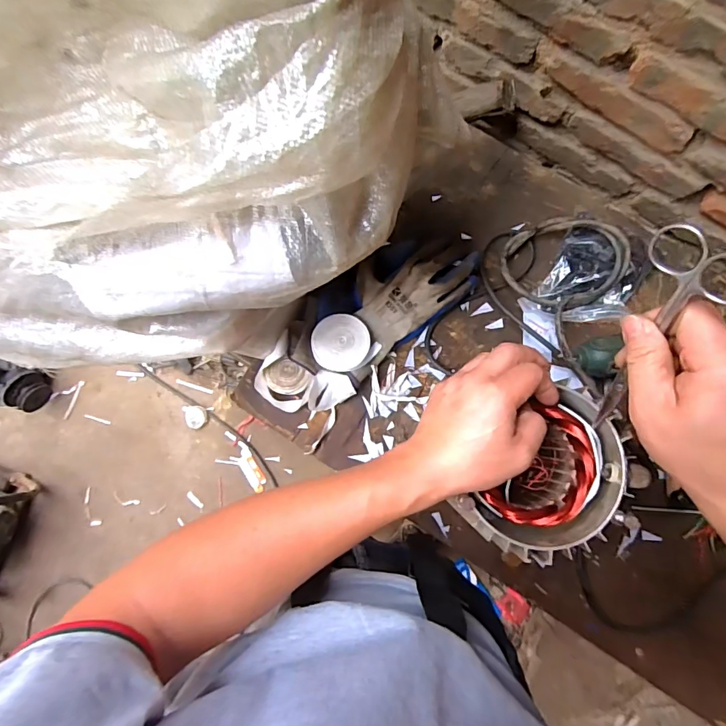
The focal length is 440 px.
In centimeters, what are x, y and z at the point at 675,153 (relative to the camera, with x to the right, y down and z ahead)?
(43.9, -29.5, 62.1)

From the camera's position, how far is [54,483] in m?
1.39

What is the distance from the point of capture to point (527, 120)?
0.71 meters

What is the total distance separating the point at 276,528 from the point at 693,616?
0.48 m

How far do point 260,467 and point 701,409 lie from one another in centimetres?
126.1

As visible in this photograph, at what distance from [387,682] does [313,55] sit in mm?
324

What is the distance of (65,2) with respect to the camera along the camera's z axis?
22.6 cm

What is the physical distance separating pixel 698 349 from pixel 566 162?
62.0 centimetres

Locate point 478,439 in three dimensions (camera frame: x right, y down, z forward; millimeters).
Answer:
(82, 54, 314)

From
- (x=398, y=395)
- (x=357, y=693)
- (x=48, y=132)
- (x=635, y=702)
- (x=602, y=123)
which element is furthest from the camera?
(x=635, y=702)

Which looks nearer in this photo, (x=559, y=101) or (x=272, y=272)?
(x=272, y=272)

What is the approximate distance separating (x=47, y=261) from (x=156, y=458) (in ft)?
4.14

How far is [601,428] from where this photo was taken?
0.38 meters

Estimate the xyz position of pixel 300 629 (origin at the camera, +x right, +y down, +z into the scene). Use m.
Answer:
(-0.044, 0.190, 0.315)

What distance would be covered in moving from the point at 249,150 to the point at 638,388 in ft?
0.84

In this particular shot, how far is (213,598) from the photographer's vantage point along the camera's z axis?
0.27 metres

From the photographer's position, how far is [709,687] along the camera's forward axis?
46.8 cm

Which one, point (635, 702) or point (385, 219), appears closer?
point (385, 219)

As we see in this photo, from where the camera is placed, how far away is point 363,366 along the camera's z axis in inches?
20.39

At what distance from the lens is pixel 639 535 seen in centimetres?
50.4

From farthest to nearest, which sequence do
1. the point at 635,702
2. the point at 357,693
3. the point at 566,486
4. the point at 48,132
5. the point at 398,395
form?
the point at 635,702, the point at 398,395, the point at 566,486, the point at 48,132, the point at 357,693

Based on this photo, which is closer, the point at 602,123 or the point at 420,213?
the point at 420,213

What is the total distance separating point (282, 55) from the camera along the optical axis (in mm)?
194
